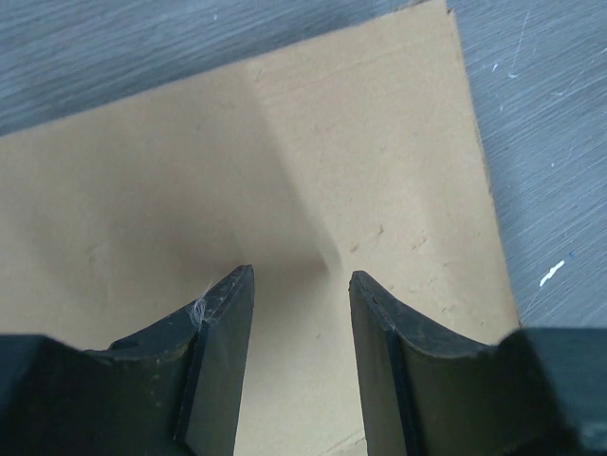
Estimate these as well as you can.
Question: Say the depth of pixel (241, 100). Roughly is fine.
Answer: 14cm.

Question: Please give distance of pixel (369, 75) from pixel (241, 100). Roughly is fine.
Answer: 5cm.

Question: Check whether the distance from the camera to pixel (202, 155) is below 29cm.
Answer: Yes.

